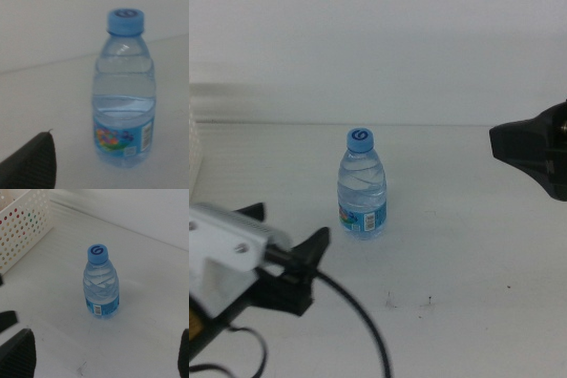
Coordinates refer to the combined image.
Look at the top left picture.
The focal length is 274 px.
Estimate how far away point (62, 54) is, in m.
0.50
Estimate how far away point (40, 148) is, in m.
0.10
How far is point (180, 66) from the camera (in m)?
0.47
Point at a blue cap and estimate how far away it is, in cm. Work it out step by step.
Pixel: (126, 20)
Opposite edges: (107, 22), (143, 22)
Size in pixels = 143 − 107 = 36 px
True size ≈ 2.9 cm
Depth = focal length × true size ÷ size in pixels = 274 × 2.9 ÷ 36 = 22.1 cm
